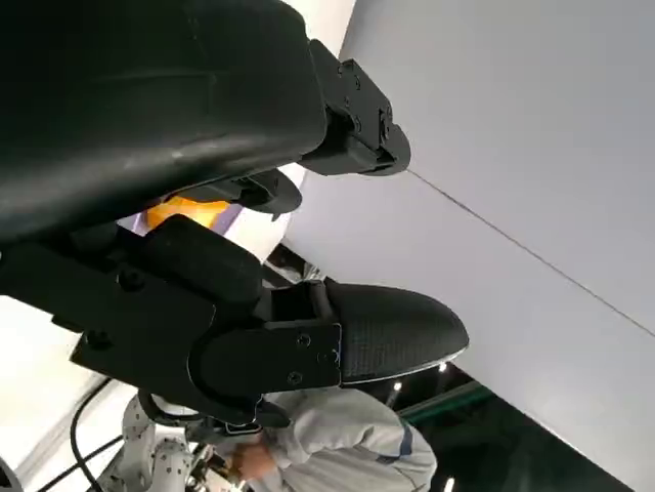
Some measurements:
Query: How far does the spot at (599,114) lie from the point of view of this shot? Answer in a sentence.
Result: As far as I can tell, the spot at (599,114) is 39.7 cm from the camera.
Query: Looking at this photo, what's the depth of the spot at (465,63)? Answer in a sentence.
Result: The spot at (465,63) is at a depth of 43.3 cm.
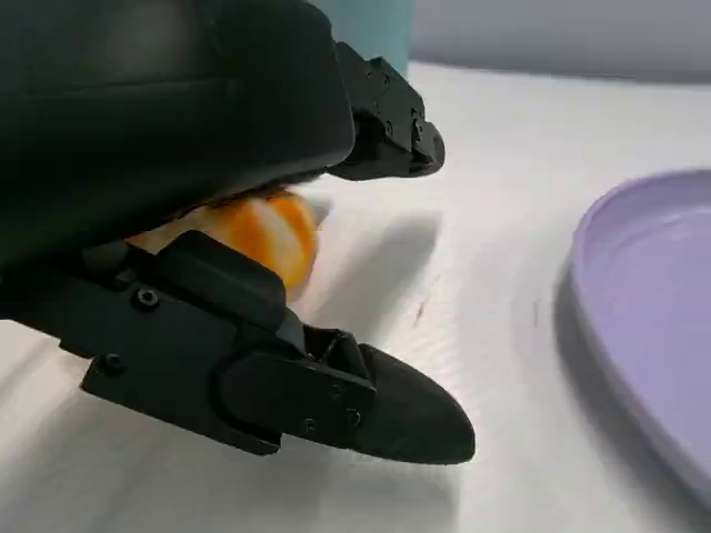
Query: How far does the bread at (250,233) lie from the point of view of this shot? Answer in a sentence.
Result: As far as I can tell, the bread at (250,233) is 15.3 cm from the camera.
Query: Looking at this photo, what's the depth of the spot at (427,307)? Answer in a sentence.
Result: The spot at (427,307) is at a depth of 18.1 cm.
